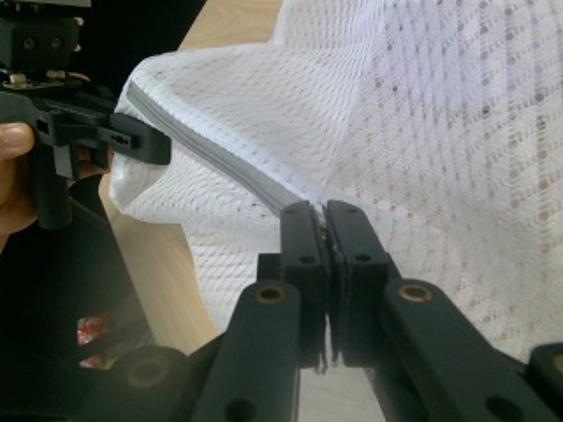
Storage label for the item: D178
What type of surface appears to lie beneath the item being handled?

A light wood-coloured surface

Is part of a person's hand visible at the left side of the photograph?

Yes, part of a hand is visible at the left edge.

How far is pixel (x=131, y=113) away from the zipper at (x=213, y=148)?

about 63 millimeters

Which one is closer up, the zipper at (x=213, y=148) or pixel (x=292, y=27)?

the zipper at (x=213, y=148)

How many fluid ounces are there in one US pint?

16 fluid ounces

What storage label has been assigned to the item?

The item has been assigned the storage label D178.

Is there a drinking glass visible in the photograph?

No

